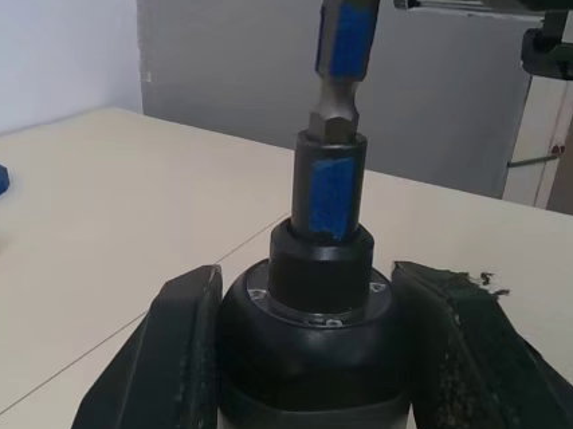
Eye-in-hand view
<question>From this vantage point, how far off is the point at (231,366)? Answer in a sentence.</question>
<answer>The point at (231,366) is at a depth of 8.0 centimetres.</answer>
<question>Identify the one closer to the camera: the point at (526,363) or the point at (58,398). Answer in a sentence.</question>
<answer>Between the point at (526,363) and the point at (58,398), the lens is nearest to the point at (526,363).</answer>
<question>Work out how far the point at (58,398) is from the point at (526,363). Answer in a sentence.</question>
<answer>A string stretched from the point at (58,398) to the point at (526,363) would measure 25.1 centimetres.</answer>
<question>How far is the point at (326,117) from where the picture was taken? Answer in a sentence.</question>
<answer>The depth of the point at (326,117) is 7.5 centimetres.</answer>
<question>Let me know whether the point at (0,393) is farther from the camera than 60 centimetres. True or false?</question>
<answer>false</answer>
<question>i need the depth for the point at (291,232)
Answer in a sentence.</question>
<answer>Relative to the camera, the point at (291,232) sits at a depth of 8.0 centimetres.</answer>
